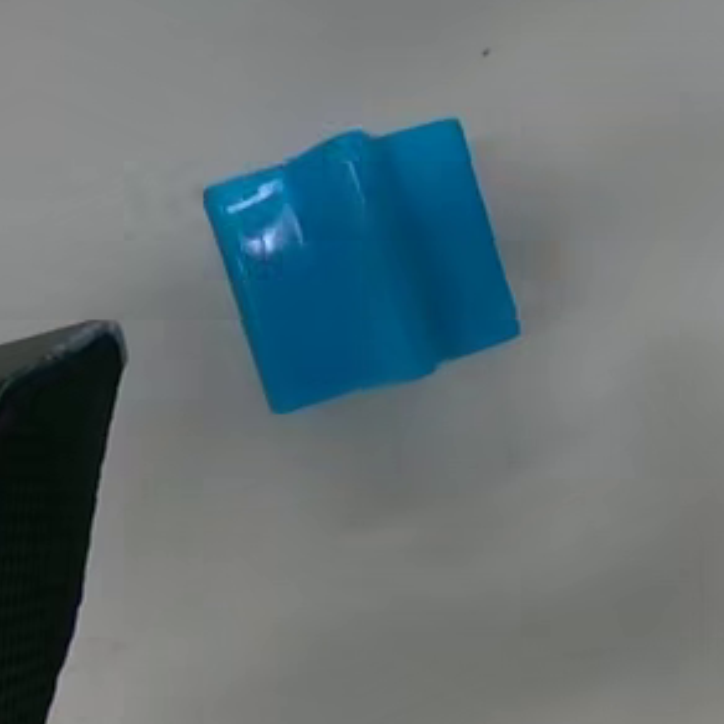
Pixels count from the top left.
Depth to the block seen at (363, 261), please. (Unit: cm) Its depth is about 11.5 cm.
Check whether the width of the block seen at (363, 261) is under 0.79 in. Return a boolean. False
